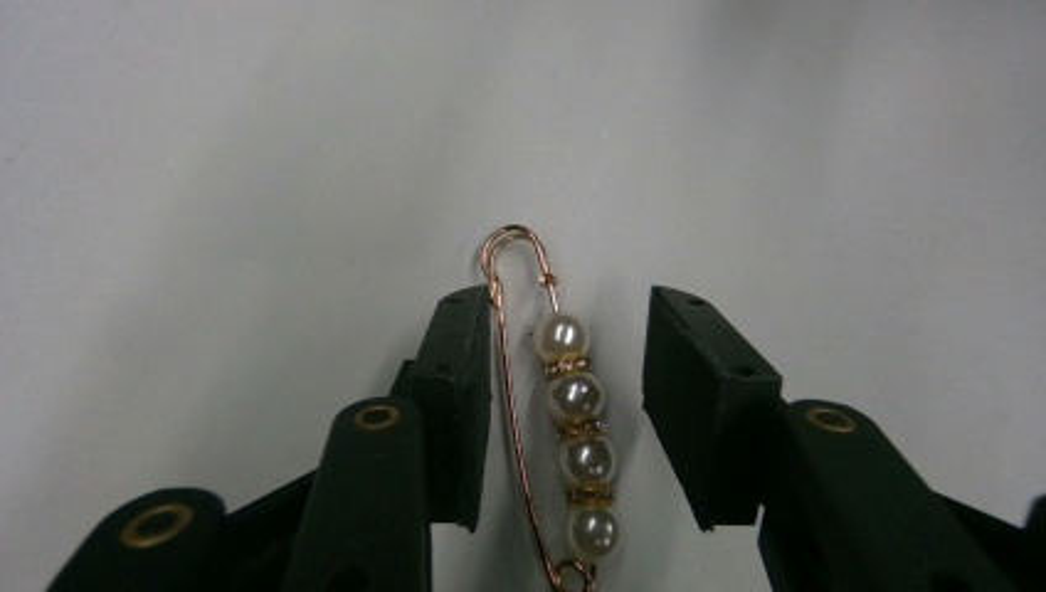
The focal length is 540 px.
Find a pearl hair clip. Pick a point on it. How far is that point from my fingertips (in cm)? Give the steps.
Where the fingertips would meet: at (568, 331), depth ≈ 11.4 cm
Pearl hair clip: at (585, 455), depth ≈ 10.7 cm
Forward = object depth - fingertip depth = 10.7 - 11.4 = -0.7 cm
Right of the fingertips ≈ 0.3 cm
Down from the fingertips ≈ 2.4 cm
Distance = √(forward² + right² + down²) = √((-0.7)² + 0.3² + 2.4²) = 2.5 cm
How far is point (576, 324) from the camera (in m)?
0.116
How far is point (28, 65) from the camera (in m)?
0.135
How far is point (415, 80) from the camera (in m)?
0.142
